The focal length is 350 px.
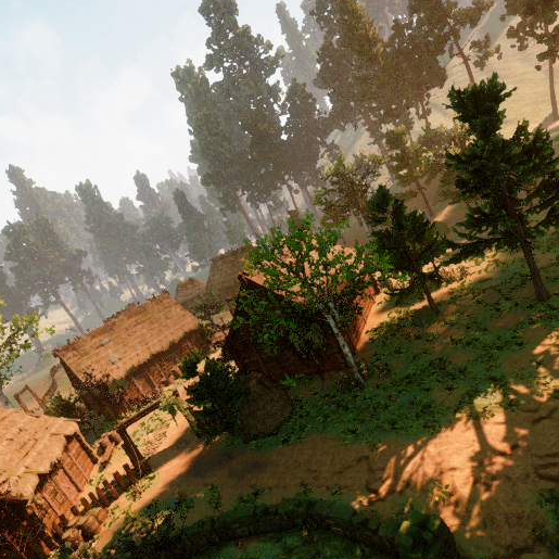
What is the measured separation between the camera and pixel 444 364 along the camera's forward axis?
1759 cm

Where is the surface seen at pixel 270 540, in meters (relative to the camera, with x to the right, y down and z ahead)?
(-0.31, 9.96, 12.88)

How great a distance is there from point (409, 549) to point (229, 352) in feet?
60.9

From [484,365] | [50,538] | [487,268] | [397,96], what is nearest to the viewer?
[484,365]

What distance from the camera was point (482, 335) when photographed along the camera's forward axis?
1805 centimetres

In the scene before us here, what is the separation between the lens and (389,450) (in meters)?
14.2

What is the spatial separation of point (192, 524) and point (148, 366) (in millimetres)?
23508

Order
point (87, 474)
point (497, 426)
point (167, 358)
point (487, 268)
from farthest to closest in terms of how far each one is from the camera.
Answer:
point (167, 358), point (487, 268), point (87, 474), point (497, 426)

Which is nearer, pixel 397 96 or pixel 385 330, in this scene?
pixel 385 330

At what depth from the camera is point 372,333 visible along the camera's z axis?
80.3 feet

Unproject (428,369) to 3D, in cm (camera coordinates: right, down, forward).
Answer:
(780, 474, 1770)

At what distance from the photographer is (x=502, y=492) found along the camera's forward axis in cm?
1057

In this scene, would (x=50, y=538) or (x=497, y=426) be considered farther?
(x=50, y=538)

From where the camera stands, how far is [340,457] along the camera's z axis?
15425mm

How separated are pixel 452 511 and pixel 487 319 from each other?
443 inches

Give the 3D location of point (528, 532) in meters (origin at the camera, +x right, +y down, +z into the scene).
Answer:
(7.21, 7.34, 9.52)

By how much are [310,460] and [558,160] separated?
17.7m

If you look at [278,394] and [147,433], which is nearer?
[278,394]

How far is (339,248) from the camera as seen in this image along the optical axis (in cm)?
3072

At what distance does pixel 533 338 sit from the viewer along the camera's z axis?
15954mm

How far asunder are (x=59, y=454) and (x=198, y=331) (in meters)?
18.8

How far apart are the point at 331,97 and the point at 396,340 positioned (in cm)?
6238

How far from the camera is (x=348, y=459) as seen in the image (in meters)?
15.1
